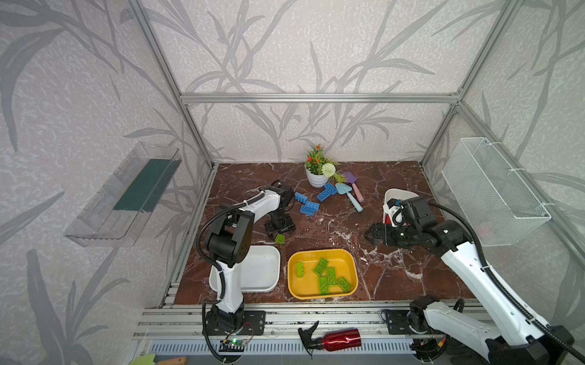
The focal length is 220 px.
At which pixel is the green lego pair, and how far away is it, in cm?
(343, 282), 81.5 cm
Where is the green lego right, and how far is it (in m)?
(320, 268), 0.851 m
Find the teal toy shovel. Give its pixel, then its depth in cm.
(342, 189), 109.7 cm
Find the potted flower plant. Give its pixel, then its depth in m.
(320, 169), 1.013 m
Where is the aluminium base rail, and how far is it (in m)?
(283, 321), 0.765 m
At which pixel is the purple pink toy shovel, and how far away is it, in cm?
(350, 178), 116.2 cm
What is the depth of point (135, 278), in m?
0.746
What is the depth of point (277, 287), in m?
0.822
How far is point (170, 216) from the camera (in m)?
0.935
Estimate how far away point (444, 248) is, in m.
0.490
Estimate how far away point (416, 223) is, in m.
0.558
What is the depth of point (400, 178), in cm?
117.4
